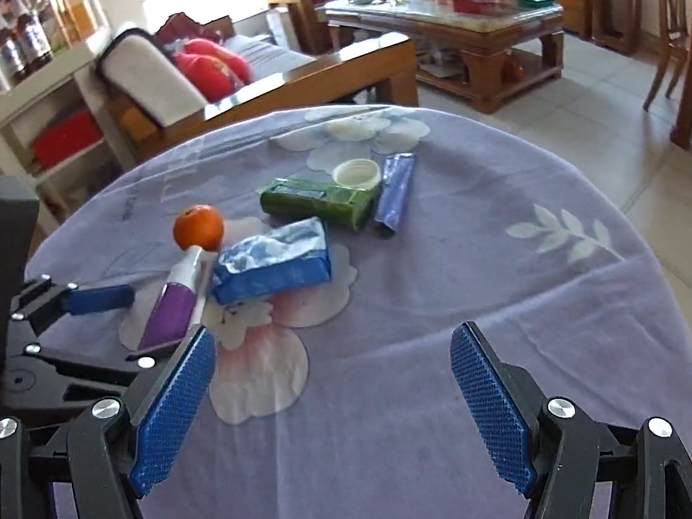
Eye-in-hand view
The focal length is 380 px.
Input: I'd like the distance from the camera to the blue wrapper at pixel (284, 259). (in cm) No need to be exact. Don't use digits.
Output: twenty-two centimetres
